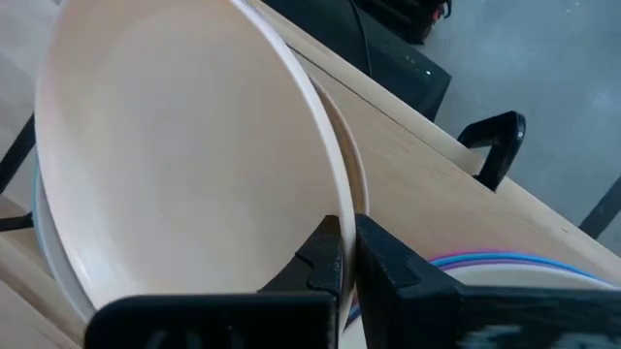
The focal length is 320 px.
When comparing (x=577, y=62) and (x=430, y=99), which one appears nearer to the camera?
(x=430, y=99)

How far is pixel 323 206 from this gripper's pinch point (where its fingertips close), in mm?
11

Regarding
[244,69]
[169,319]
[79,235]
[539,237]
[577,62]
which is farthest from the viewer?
[577,62]

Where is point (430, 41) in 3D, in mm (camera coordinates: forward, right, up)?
(1133, 413, 486)

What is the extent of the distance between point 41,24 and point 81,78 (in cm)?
34.1

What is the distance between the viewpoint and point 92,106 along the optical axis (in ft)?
0.495

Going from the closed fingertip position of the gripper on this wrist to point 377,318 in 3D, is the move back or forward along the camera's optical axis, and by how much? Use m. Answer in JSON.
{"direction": "back", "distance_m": 0.036}

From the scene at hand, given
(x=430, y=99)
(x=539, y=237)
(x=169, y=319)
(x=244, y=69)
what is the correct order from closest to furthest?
(x=169, y=319) < (x=244, y=69) < (x=539, y=237) < (x=430, y=99)

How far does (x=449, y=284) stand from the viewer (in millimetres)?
60

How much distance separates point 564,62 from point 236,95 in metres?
1.387

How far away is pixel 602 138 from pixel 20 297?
156.8 centimetres

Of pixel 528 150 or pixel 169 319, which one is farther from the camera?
pixel 528 150

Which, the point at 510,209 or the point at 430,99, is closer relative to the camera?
the point at 510,209

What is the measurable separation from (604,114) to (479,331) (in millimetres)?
1468

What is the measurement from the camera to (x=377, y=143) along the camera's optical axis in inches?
7.44

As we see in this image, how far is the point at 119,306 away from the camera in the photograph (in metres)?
0.035

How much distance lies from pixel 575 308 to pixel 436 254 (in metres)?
0.159

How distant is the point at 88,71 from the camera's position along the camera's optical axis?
0.475 ft

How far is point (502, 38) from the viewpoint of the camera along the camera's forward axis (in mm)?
1118

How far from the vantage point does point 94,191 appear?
15.9 cm

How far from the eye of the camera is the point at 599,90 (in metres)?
1.094

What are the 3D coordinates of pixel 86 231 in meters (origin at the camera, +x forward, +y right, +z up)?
(0.159, -0.117, -0.029)

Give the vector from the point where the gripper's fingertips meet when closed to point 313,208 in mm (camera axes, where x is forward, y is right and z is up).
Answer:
(5, -11, 6)

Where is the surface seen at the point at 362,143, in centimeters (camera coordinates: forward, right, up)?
(19.0, 2.8, 1.9)

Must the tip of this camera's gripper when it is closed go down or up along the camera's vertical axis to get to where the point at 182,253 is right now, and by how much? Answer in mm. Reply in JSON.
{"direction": "down", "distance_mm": 20}

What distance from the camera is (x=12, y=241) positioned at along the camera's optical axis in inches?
14.91
